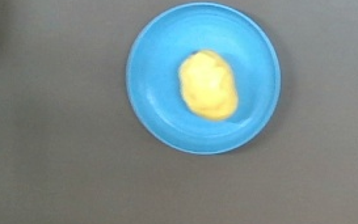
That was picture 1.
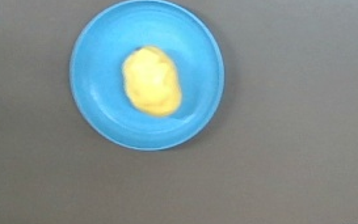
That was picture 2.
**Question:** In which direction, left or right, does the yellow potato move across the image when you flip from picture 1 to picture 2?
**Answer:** Left

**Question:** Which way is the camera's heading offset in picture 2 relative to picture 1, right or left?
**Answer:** Right

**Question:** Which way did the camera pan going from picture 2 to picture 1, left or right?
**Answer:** Left

